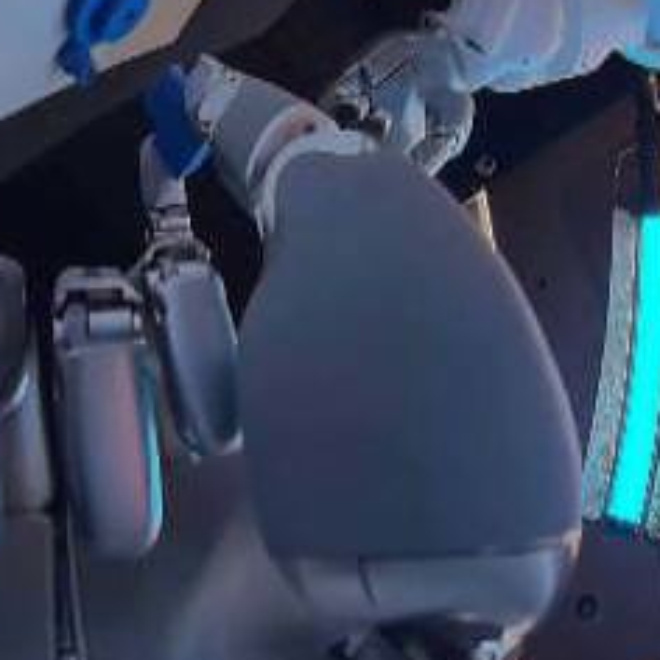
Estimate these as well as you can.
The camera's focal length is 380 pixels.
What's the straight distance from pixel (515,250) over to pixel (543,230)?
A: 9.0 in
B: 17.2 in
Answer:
A
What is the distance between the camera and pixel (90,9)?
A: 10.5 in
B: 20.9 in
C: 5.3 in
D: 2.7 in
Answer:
C
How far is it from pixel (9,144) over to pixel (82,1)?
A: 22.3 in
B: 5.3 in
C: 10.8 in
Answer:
B
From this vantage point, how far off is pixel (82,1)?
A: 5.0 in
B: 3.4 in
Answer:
A
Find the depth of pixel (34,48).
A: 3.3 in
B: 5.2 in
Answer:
B
